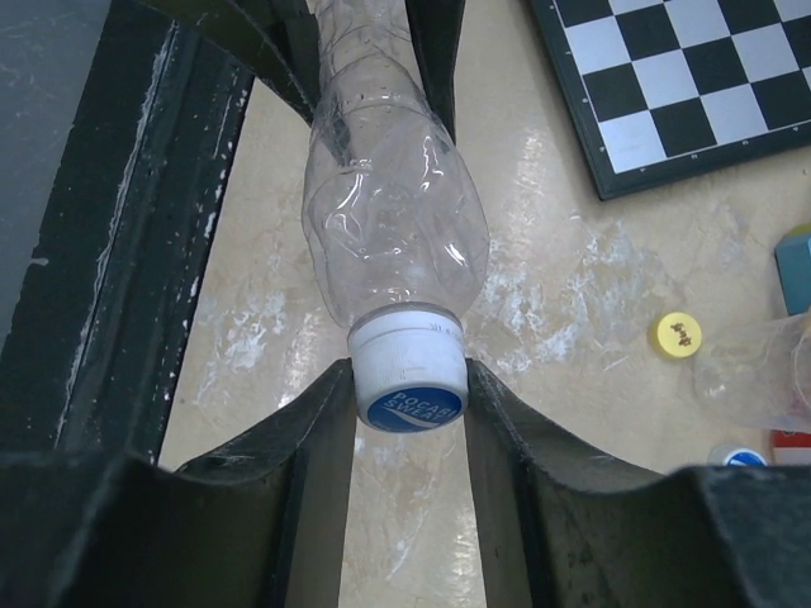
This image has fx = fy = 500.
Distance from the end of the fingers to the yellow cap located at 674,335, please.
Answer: Around 23.3 cm, I'd say.
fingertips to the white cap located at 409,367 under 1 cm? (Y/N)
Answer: N
